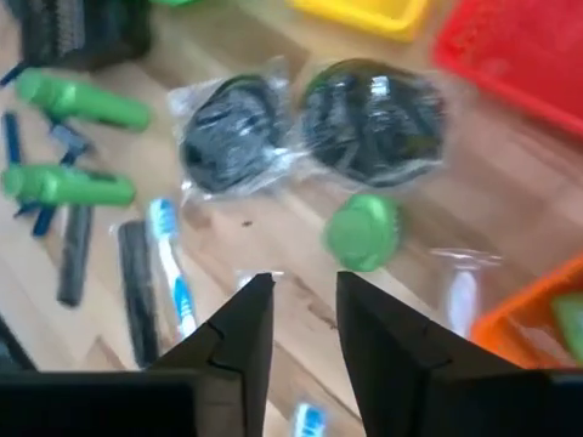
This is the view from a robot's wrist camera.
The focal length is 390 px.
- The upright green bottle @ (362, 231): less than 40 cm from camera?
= Yes
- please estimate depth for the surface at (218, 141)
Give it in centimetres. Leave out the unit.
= 29.5
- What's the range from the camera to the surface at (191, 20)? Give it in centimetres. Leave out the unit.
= 31.7
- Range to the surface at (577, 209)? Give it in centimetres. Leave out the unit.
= 21.9
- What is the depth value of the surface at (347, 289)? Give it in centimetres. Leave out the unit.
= 9.3
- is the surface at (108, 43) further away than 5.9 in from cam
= Yes
